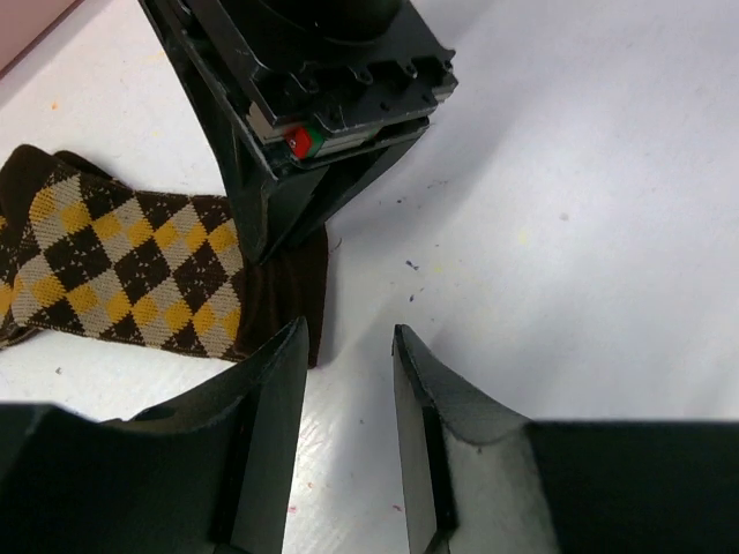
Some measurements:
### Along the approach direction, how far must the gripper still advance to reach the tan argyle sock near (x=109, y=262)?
About 58 mm

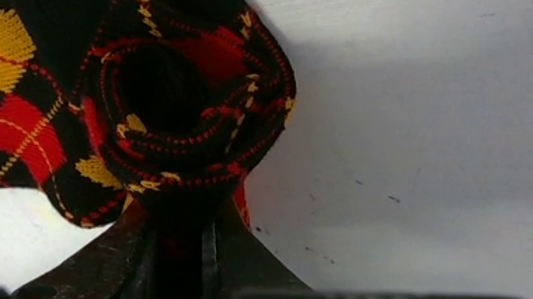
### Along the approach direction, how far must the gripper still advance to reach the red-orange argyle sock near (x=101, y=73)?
About 10 mm

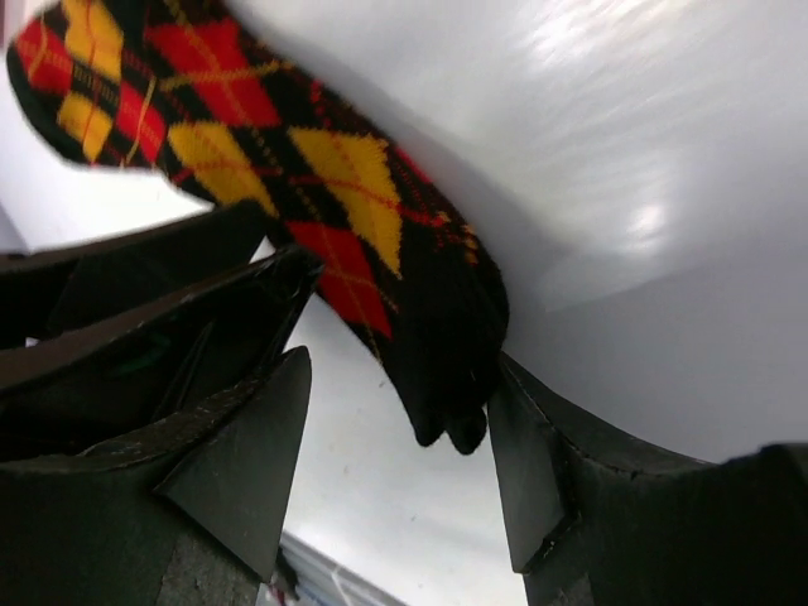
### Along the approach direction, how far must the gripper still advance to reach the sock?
About 103 mm

